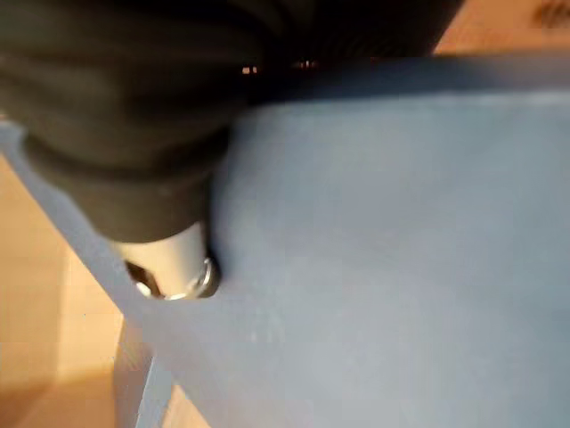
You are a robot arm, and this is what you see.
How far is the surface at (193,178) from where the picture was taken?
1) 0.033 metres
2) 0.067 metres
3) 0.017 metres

2) 0.067 metres

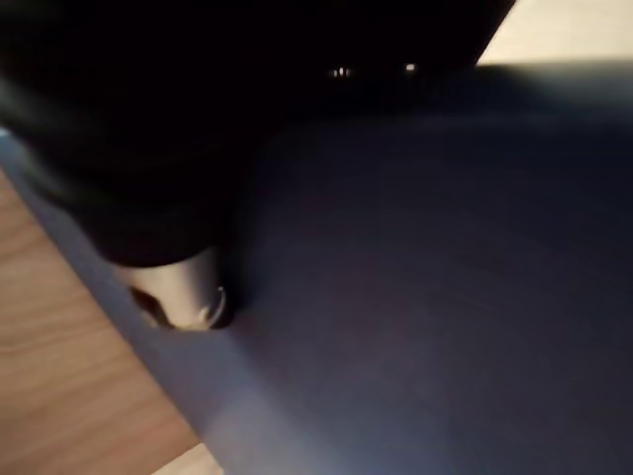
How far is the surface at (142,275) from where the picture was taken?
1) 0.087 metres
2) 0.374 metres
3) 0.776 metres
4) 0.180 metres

1) 0.087 metres

